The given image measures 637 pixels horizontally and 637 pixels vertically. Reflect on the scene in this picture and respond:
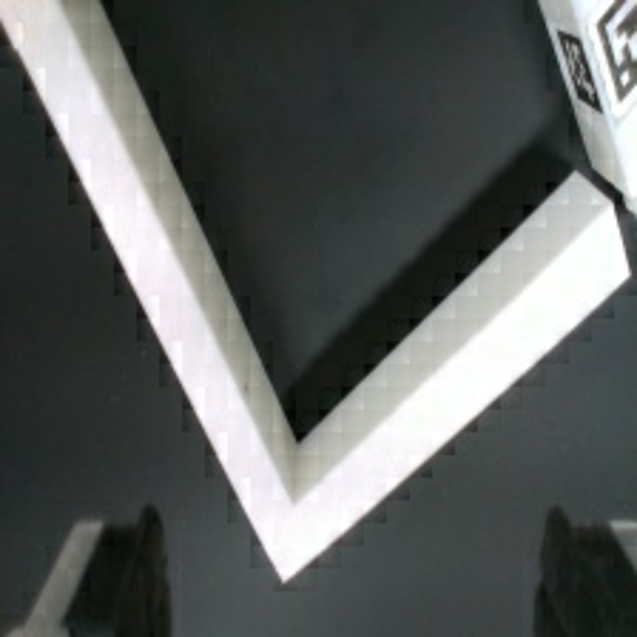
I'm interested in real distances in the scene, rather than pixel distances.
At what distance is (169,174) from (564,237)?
165 millimetres

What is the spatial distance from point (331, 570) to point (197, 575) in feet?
0.250

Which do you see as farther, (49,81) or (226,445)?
(226,445)

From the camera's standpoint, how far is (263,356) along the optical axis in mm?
222

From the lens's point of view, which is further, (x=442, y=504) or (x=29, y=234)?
(x=442, y=504)

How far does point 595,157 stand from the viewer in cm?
19.0

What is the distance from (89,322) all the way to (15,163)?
5.1 cm

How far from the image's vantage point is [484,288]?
193 mm

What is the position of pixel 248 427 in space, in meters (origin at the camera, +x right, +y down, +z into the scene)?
(-0.033, 0.029, 0.202)

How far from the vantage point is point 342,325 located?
218 millimetres

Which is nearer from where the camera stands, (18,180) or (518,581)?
(18,180)

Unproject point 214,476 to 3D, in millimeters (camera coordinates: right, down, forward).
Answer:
(-58, 49, 241)

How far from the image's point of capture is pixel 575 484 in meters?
0.239

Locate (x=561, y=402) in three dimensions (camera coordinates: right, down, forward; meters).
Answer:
(0.120, 0.025, 0.228)

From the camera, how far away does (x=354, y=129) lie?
19.7 centimetres

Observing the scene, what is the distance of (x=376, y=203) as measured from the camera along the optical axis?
0.669ft

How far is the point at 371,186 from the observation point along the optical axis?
202mm

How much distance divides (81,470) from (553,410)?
0.812 ft

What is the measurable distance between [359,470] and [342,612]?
0.080 m

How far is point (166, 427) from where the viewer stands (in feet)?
0.771

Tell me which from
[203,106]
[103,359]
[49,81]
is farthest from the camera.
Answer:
[103,359]

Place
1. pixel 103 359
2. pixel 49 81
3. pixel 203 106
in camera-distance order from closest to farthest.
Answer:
1. pixel 49 81
2. pixel 203 106
3. pixel 103 359
